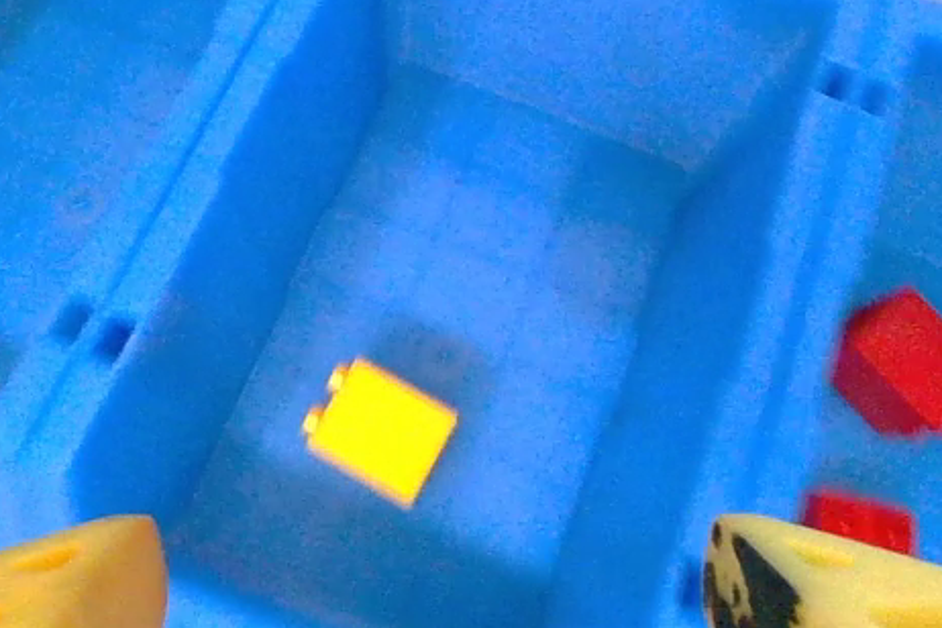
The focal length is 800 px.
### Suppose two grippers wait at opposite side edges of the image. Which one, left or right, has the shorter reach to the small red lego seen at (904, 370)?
Right

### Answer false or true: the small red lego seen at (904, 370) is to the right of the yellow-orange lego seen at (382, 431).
True

